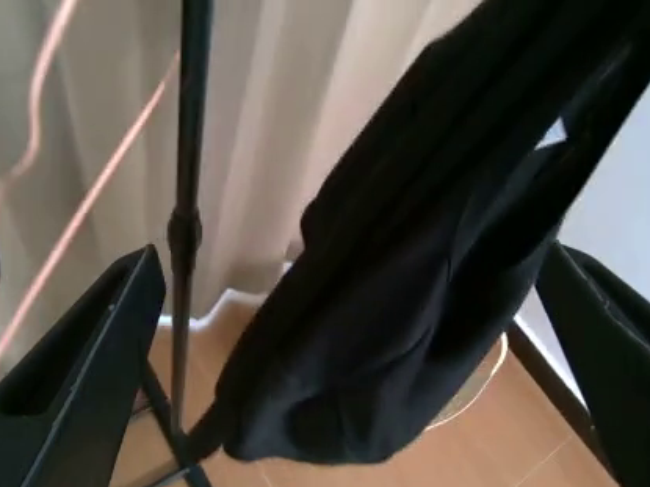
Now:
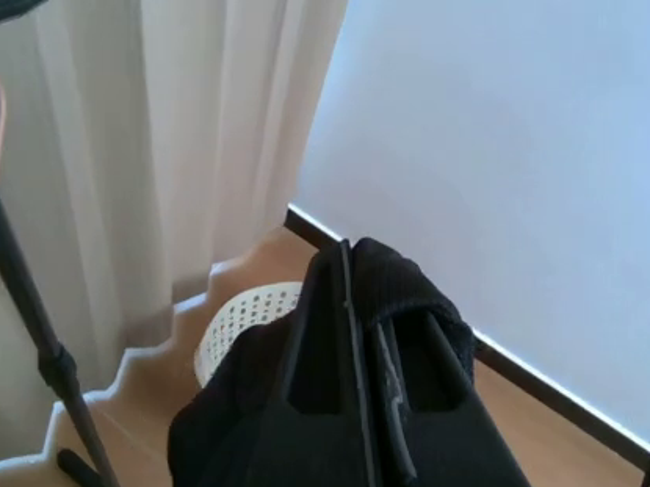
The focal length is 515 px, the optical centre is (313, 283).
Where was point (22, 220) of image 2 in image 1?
hidden
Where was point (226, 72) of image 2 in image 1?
[422, 33]
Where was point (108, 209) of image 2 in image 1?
[266, 134]
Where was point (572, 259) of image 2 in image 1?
out of view
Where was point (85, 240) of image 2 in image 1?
[235, 156]
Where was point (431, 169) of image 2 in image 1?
[597, 204]
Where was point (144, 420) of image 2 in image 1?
[223, 359]
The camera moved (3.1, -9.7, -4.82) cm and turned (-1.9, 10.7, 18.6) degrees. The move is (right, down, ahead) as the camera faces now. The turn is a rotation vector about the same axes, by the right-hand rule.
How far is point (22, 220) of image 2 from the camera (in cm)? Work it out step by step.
Same point in image 1: hidden, so can't triangulate
Estimated depth ~ 77.5 cm
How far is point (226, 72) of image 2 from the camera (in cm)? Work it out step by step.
Same point in image 1: (422, 33)
Lens distortion: small
With the camera's turn undone = (422, 33) rotated by (1.9, -10.7, -18.6) degrees = (238, 7)
Disparity in y = 7 - 72 = -65 px
Pixels from centre = 7 - 283 = -276 px
Depth = (focal length * move down - pixels from centre * move ahead) / disparity = (515 * (-9.7) - (-276) * (-4.82)) / (-65) = (-4995.5 - 1330.32) / (-65) = -6325.82 / (-65) = 97.3 cm
